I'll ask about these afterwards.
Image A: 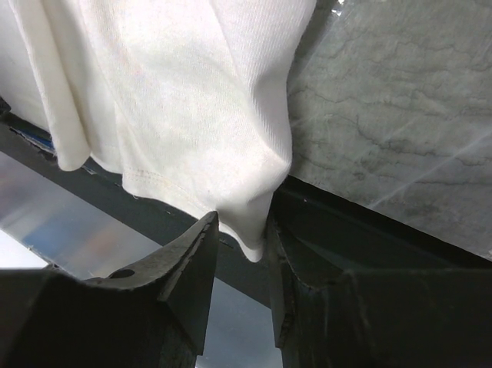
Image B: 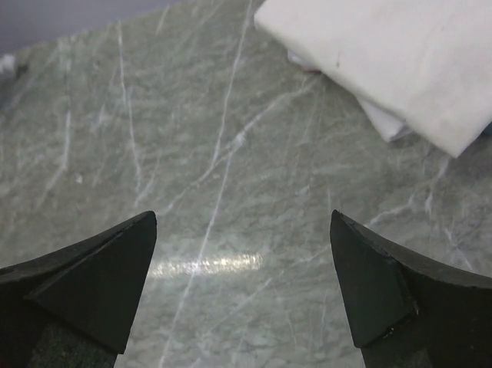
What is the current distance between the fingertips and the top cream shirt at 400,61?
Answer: My estimate: 20.6 centimetres.
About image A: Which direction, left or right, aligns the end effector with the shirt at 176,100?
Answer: Going by the photo, left.
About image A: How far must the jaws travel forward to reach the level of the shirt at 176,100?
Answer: Approximately 2.2 centimetres.
